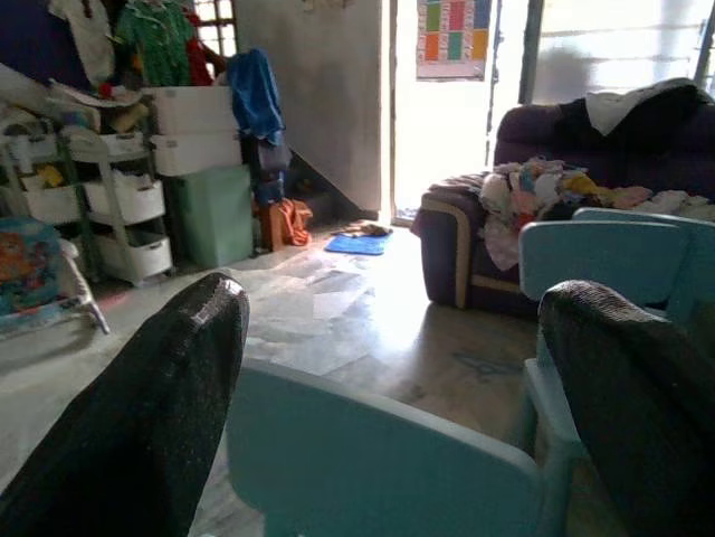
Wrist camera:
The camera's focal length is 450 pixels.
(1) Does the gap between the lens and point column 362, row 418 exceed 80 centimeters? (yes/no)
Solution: No
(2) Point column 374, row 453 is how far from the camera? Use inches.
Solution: Point column 374, row 453 sits about 18.6 inches away.
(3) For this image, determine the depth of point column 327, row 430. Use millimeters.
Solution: Estimated at 497 millimeters.
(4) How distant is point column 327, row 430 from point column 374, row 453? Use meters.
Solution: approx 0.058 meters
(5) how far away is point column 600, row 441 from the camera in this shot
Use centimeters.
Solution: Its depth is about 8.2 centimeters.
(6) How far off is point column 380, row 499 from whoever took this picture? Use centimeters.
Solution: Point column 380, row 499 sits about 47.9 centimeters away.
